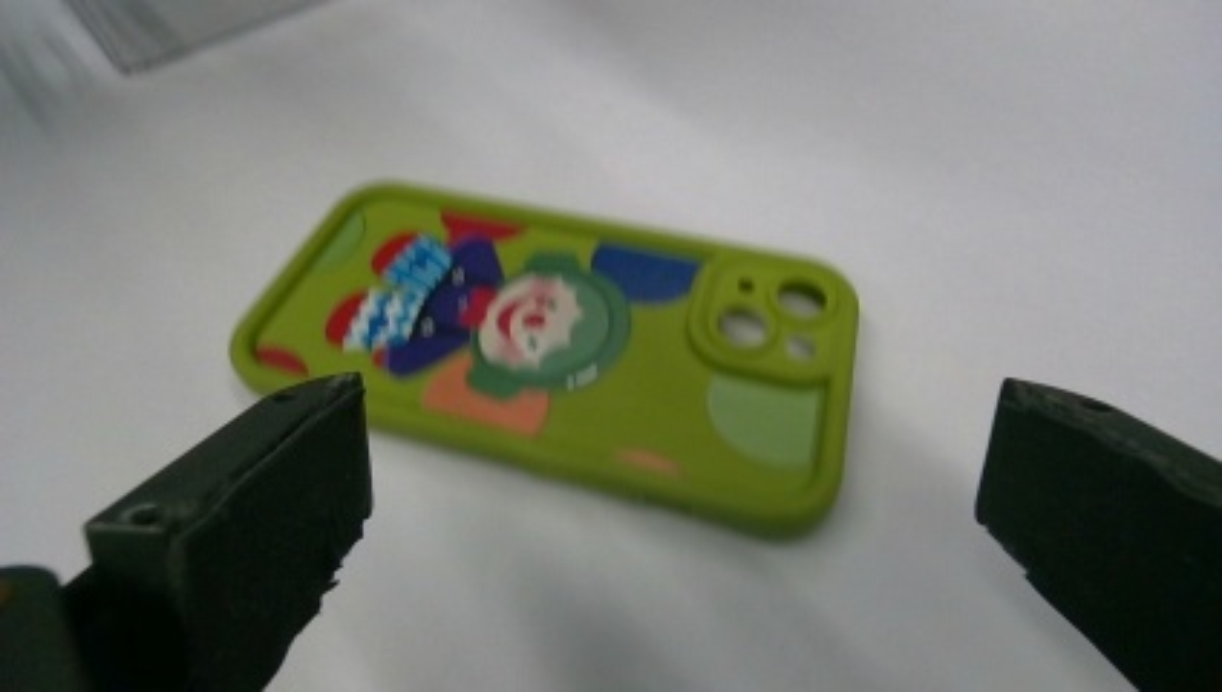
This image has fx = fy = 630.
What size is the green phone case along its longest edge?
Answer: 14.9 cm
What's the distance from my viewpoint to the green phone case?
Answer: 14.7 cm
